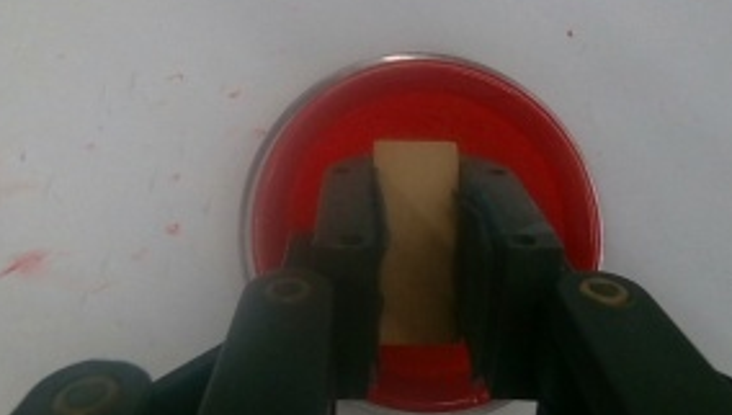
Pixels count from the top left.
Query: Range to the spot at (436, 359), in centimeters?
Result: The depth is 9.9 cm.
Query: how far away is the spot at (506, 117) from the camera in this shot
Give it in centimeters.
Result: That's 12.8 cm.
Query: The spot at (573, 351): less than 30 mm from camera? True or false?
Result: False
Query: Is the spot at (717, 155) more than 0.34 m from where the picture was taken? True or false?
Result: False
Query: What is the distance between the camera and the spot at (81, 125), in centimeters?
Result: Roughly 13.1 cm from the viewpoint.
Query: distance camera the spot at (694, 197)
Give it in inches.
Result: Maybe 5.7 in.
